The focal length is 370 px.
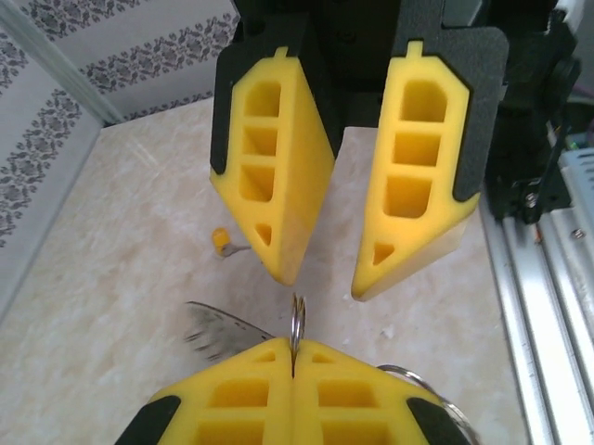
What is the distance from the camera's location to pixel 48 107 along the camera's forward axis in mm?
743

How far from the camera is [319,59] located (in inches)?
4.61

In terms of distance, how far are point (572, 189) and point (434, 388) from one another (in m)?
0.243

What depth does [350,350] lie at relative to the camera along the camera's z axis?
360 millimetres

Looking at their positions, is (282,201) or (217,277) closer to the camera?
(282,201)

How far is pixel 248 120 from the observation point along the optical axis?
4.08 inches

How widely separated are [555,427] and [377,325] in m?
0.154

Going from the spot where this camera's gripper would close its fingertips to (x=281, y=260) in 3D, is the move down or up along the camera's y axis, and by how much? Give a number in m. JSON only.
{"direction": "up", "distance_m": 0.024}

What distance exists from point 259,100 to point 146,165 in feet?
2.038

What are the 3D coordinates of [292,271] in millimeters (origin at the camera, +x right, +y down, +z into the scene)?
(1, 14, 113)

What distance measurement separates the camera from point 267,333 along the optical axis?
400 mm

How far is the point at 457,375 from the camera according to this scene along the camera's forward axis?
12.38 inches

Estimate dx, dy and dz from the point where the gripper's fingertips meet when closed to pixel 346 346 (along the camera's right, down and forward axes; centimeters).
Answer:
(5.5, 8.6, 26.9)

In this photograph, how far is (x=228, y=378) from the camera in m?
0.072

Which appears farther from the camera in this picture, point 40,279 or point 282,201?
point 40,279

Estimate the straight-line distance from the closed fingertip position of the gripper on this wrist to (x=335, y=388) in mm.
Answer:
22

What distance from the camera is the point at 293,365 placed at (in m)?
0.077

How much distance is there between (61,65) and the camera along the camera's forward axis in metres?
0.752

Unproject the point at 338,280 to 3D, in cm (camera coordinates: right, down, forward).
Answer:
(5.2, 6.1, 40.4)

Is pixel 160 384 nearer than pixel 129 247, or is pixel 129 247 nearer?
pixel 160 384

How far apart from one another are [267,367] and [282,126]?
0.204 feet

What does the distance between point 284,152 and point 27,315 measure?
0.641 meters

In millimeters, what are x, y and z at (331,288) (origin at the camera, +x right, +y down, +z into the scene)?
(45, 70, 402)

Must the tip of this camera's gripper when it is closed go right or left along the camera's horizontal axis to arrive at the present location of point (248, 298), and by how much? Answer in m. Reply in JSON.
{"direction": "left", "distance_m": 0.051}

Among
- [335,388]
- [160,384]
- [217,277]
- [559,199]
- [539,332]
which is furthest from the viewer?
[217,277]

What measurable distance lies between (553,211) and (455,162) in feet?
1.150

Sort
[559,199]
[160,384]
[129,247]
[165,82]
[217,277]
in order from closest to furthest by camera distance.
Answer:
[559,199] < [160,384] < [217,277] < [129,247] < [165,82]
